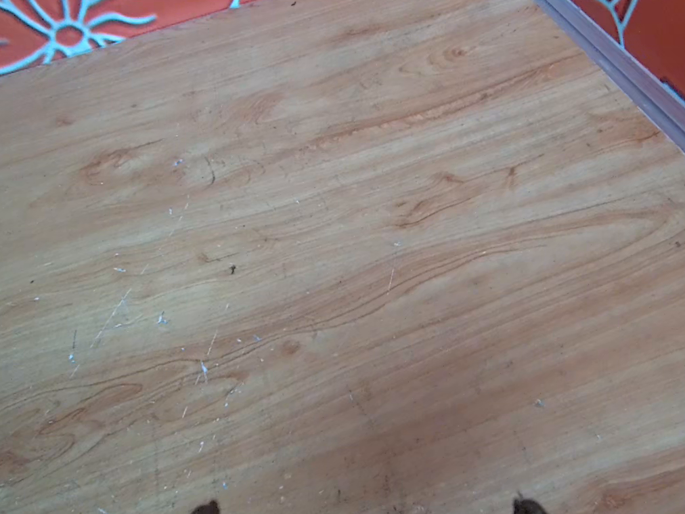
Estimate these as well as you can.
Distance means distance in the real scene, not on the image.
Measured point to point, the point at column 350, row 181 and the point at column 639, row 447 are 20.7 centimeters apart.
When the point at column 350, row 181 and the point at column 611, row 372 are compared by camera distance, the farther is the point at column 350, row 181.
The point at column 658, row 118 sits 34.8 centimeters from the camera.
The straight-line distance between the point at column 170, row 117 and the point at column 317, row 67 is 12.1 centimeters.
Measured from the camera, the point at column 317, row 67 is 37.0 centimeters away.
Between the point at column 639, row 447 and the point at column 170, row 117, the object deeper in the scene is the point at column 170, row 117.
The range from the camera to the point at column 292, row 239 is 28.1 centimeters.
